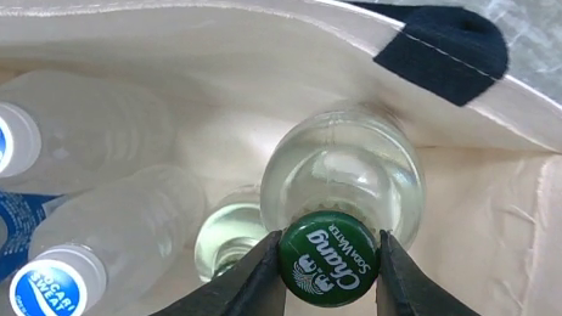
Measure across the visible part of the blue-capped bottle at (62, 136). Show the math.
Actual span ~ 6.1 cm
Opposite edges: (62, 72), (62, 193)
Apparent span = 193 - 72 = 121 px
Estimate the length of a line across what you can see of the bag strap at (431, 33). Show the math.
Actual span ~ 2.7 cm
Opposite edges: (408, 81), (445, 7)
Apparent span = sqrt((445 - 408)**2 + (81 - 7)**2) = 83 px
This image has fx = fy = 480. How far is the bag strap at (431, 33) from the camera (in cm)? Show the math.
Depth = focal length * actual span / apparent span = 480 * 2.7 / 83 = 15.6 cm
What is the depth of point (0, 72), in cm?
22.9
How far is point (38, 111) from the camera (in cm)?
21.1
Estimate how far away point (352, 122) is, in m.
0.178
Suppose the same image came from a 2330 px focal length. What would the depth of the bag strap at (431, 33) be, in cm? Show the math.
Depth = focal length * actual span / apparent span = 2330 * 2.7 / 83 = 75.8 cm
